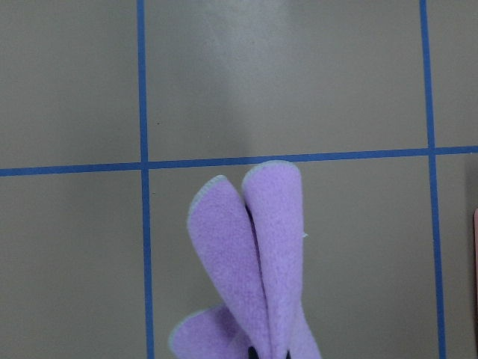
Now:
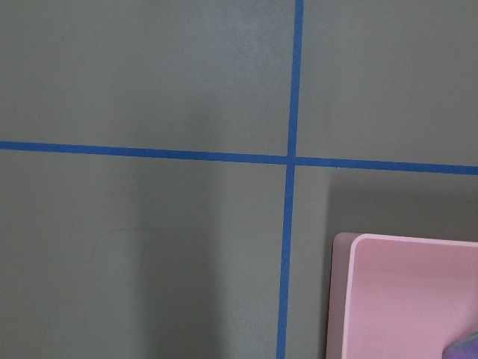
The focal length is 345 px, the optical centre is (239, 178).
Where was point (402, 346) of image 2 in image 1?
out of view
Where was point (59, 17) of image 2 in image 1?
[215, 45]
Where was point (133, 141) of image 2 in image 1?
[296, 149]
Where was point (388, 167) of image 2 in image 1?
out of view
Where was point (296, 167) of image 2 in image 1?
[436, 156]
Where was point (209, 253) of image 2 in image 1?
[372, 236]
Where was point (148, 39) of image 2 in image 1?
[298, 58]
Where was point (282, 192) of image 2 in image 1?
[427, 179]
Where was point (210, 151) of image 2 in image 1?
[363, 150]
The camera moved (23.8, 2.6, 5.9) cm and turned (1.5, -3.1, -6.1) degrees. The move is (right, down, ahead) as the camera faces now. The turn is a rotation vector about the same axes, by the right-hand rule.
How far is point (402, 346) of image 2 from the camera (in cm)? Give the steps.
Match in image 1: out of view, so can't triangulate
Depth ≈ 39.6 cm
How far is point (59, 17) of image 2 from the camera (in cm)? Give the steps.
Match in image 1: (215, 45)
Lens distortion: small
Corrected for the turn = (215, 45) rotated by (-1.5, 3.1, 6.1) degrees = (247, 55)
Parallax in x = 247 - 59 = 188 px
Pixels from centre = 247 - 239 = 8 px
Depth = (focal length * move right - pixels from centre * move ahead) / parallax = (345 * 23.8 - 8 * 5.9) / 188 = (8211 - 47.2) / 188 = 8163.8 / 188 = 43.4 cm
